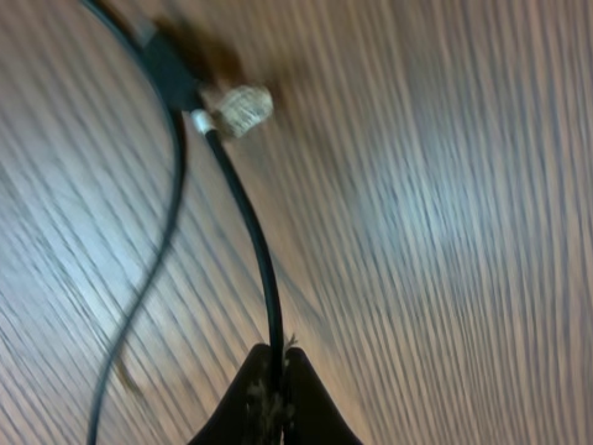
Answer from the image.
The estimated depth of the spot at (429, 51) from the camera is 120 millimeters.
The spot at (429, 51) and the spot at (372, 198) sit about 47 millimeters from each other.
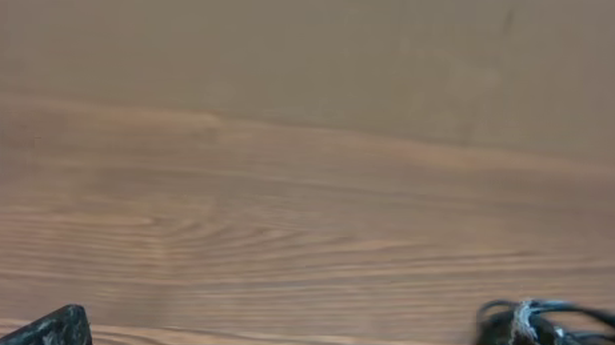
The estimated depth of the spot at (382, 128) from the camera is 643 millimeters.
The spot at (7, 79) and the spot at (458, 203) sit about 606 millimeters from each other.
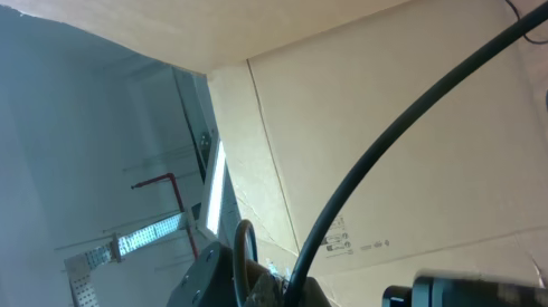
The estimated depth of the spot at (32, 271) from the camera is 2112 millimeters.
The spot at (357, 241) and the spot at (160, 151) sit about 2537 millimeters from each other.
